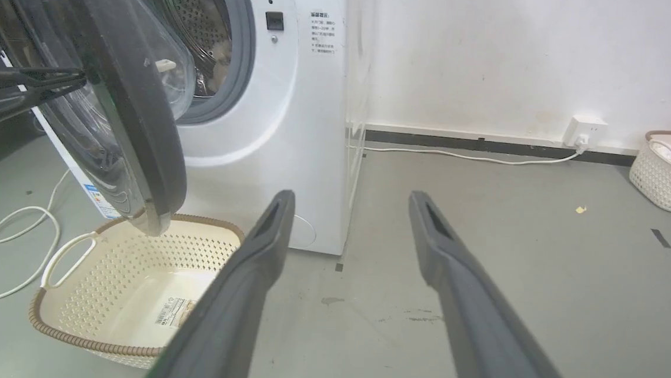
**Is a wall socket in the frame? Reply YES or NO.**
YES.

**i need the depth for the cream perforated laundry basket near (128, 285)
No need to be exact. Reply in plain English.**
The depth of the cream perforated laundry basket near (128, 285) is 60 cm.

